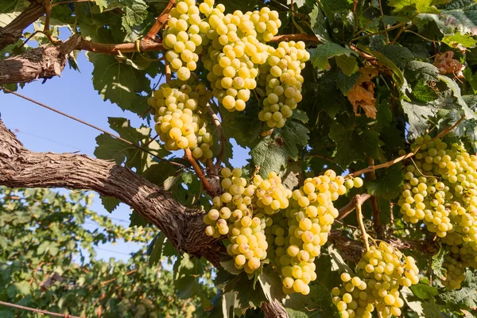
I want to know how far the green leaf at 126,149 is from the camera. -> 0.774 m.
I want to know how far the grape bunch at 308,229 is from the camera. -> 0.576 m.
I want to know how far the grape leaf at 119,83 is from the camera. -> 0.803 m.
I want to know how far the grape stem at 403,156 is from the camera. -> 0.743 m.
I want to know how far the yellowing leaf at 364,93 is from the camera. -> 0.704 m.
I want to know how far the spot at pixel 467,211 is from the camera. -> 0.715 m.
